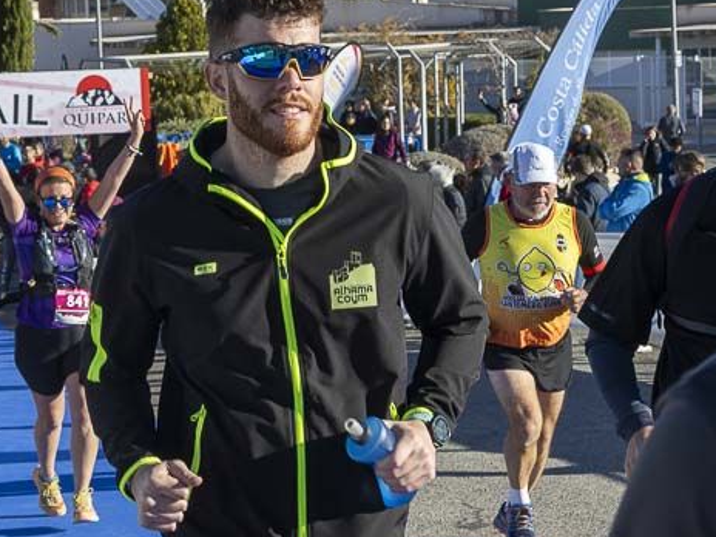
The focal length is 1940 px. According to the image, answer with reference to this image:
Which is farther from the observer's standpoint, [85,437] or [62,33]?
[62,33]

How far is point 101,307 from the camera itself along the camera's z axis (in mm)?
4452

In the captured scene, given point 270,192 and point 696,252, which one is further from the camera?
point 696,252

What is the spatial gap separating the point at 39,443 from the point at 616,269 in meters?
5.63

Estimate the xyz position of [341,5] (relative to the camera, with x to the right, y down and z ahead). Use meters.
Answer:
(-0.54, -8.64, 63.57)

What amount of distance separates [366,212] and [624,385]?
4.84 feet

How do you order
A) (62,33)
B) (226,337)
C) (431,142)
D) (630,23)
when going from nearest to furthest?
(226,337)
(431,142)
(630,23)
(62,33)

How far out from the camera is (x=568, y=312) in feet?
30.5

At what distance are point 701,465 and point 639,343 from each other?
3.72m

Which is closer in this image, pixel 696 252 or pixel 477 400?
pixel 696 252

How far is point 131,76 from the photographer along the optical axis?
2068 cm

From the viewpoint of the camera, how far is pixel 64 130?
66.8 feet

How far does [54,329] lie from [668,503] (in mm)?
8435

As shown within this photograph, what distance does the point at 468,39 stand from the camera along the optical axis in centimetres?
3613

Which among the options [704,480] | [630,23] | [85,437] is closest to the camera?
[704,480]

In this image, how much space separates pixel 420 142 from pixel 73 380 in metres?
24.4

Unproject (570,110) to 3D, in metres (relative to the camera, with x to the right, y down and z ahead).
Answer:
(1.49, -1.11, 13.66)

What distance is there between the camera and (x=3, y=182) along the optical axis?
10725 millimetres

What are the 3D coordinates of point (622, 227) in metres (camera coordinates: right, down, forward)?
(2.07, -0.32, 15.28)

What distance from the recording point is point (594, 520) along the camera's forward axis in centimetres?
995

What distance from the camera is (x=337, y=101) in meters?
16.5

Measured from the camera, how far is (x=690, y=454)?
206 cm

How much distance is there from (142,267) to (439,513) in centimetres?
621
